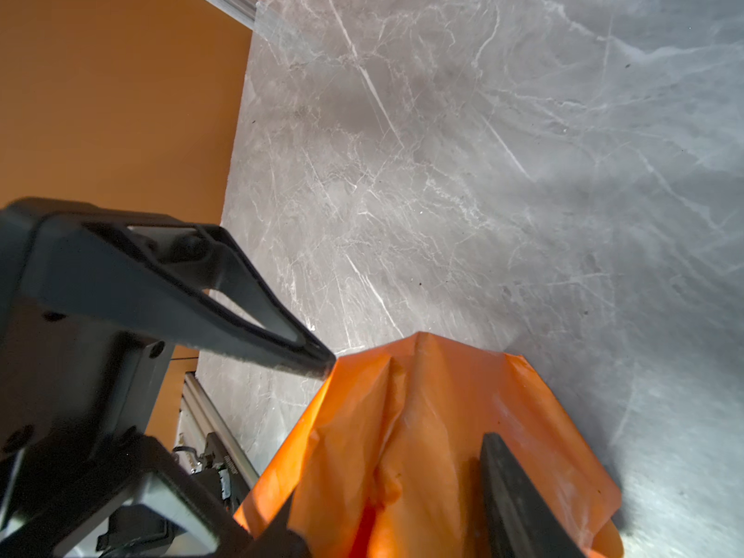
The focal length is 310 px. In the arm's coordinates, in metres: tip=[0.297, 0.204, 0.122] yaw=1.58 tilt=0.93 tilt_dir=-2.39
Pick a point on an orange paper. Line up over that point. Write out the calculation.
Orange paper: at (378, 454)
Going straight down, the gripper lands at: (416, 451)
Gap right in the picture ≈ 0.004 m
Gap up in the picture ≈ 0.005 m
Picture right, in the arm's axes = (cos(yaw), sin(yaw)) = (cos(1.58), sin(1.58)) = (-0.009, 1.000)
Picture up, in the arm's axes = (-sin(yaw), cos(yaw)) = (-1.000, -0.009)
Move = gap right * picture right + gap up * picture up = 0.004 * (-0.009, 1.000) + 0.005 * (-1.000, -0.009) = (-0.005, 0.004) m
Goal = tip + move = (0.297, 0.204) + (-0.005, 0.004) = (0.292, 0.208) m
Length of the move = sqrt((-0.005)^2 + 0.004^2) = 0.006 m
Already lined up (within 0.02 m)? 0.006 < 0.02, so yes
